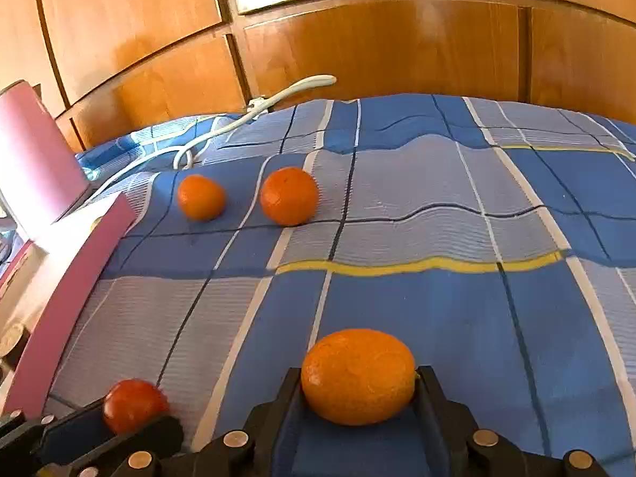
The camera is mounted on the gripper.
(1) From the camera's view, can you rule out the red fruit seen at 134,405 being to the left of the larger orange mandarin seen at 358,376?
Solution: no
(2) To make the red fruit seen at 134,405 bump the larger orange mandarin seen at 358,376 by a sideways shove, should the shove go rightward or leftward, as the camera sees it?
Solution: rightward
